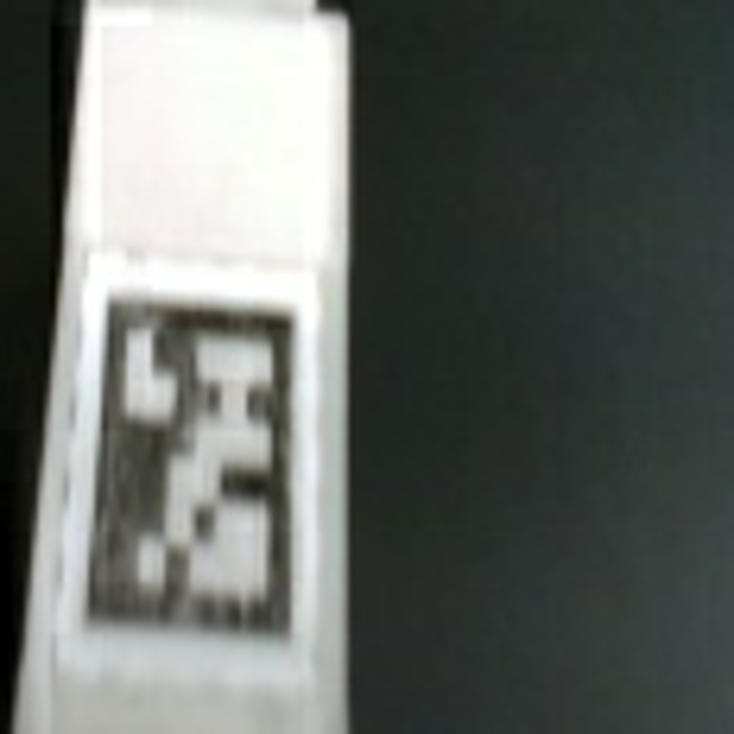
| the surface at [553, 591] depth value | 13.3 cm |
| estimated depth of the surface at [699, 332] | 14.6 cm |
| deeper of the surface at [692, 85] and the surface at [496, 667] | the surface at [692, 85] |
